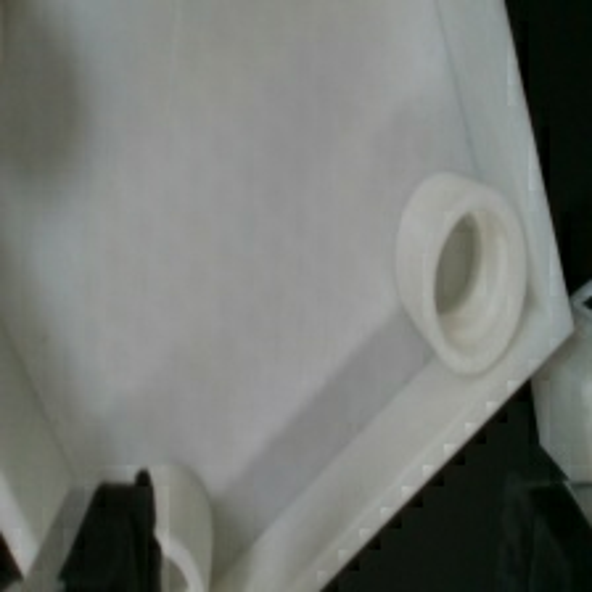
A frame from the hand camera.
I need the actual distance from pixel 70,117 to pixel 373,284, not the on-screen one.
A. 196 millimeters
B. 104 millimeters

B. 104 millimeters

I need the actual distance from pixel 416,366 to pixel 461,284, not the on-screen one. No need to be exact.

23 millimeters.

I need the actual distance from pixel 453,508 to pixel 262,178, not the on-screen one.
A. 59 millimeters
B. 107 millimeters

B. 107 millimeters

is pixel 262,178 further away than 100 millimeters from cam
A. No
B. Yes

B. Yes

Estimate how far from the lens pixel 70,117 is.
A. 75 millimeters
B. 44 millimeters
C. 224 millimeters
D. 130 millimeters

D. 130 millimeters

